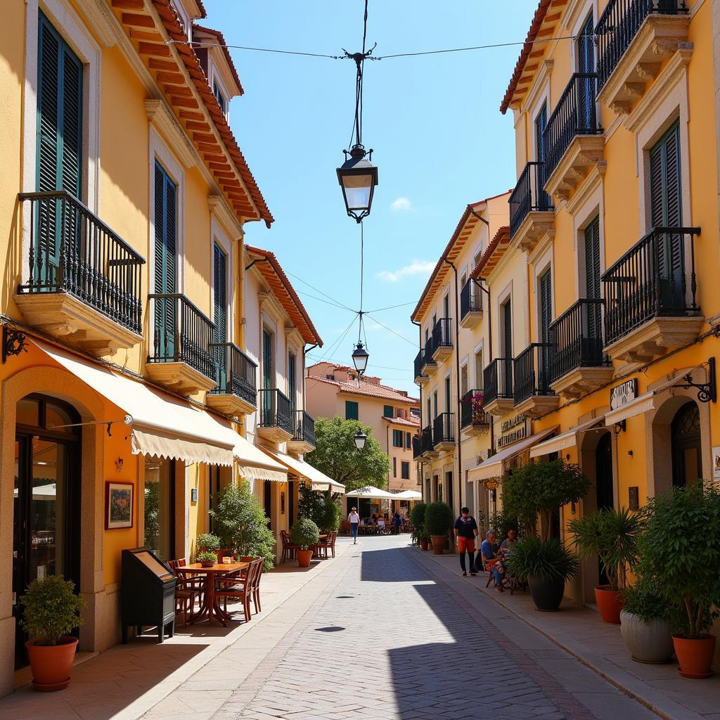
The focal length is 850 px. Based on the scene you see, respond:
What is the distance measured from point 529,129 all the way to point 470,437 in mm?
10994

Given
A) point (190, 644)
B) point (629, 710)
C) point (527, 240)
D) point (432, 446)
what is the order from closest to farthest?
point (629, 710) → point (190, 644) → point (527, 240) → point (432, 446)

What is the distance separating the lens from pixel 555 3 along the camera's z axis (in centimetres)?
1439

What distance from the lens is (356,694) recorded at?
7465mm

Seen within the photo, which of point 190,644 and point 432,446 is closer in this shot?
point 190,644

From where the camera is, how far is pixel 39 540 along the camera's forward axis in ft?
28.5

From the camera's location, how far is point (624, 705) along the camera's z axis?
22.9 ft

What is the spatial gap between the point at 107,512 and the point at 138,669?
1.98 metres

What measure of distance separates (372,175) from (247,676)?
5224 millimetres

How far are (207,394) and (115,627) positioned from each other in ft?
18.2

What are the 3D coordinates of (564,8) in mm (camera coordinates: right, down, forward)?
(3491, -5983, 14422)

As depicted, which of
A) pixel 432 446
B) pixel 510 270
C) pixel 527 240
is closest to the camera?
pixel 527 240

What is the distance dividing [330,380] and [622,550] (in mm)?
46113

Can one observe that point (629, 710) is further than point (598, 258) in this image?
No

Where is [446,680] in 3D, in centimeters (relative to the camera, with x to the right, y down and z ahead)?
(83, 304, 805)

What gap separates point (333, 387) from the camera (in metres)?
53.3

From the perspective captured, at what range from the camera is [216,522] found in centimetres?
1532

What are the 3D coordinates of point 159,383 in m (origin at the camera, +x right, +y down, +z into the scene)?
(-2.78, 0.33, 11.73)

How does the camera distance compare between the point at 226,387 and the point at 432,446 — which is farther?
the point at 432,446

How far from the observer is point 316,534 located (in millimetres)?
23031

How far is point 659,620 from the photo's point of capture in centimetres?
834

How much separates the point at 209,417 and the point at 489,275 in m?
10.4

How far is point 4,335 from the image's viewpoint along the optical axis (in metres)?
7.34
